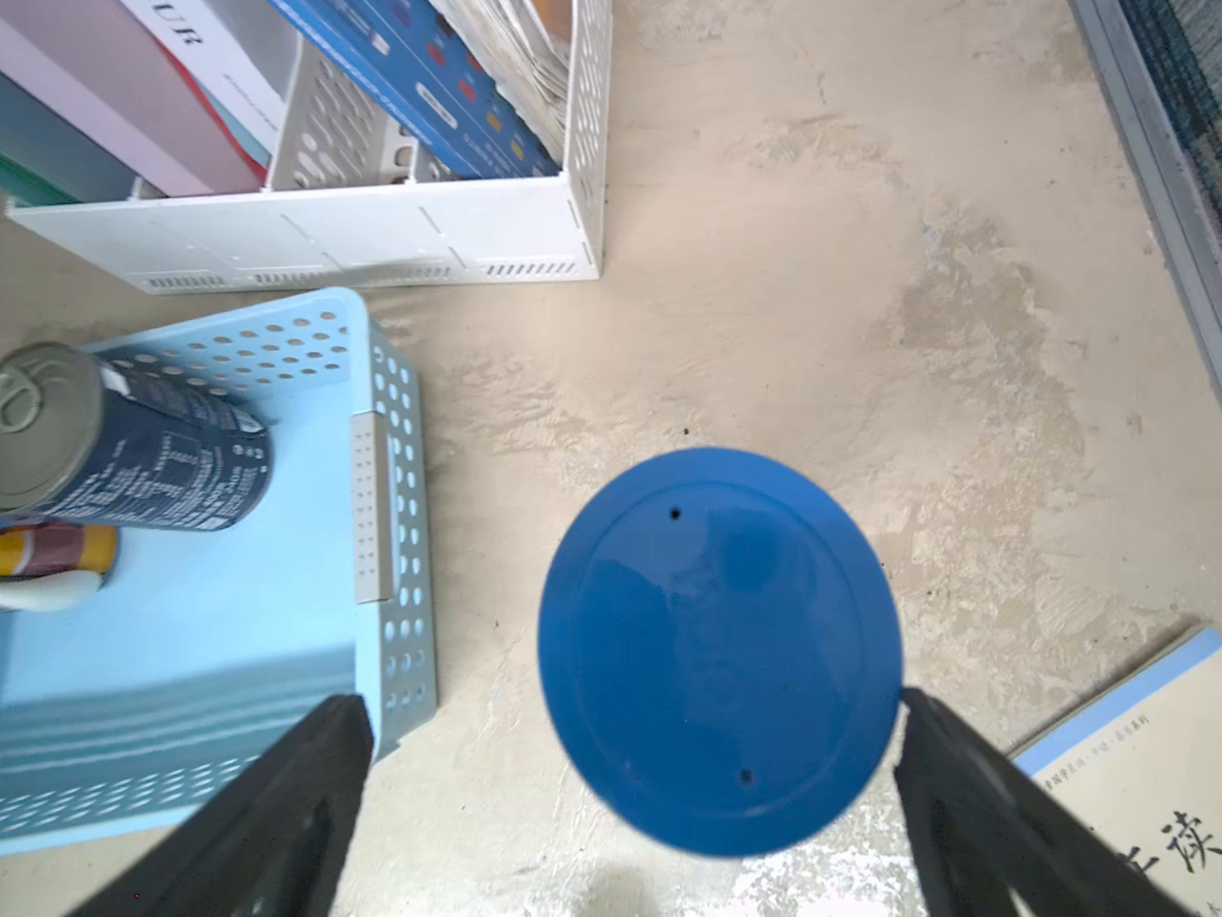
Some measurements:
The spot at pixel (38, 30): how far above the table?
About 6.7 in

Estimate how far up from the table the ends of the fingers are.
About 8.4 in

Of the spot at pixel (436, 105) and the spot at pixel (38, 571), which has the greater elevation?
The spot at pixel (436, 105)

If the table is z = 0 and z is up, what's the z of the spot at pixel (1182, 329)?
About 0.0 in

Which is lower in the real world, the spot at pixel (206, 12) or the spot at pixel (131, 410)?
The spot at pixel (131, 410)

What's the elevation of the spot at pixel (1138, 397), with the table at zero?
About 0.0 in

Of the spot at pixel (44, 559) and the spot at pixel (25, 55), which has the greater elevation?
The spot at pixel (25, 55)

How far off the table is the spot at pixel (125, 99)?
About 5.2 in

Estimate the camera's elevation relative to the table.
About 12.5 in

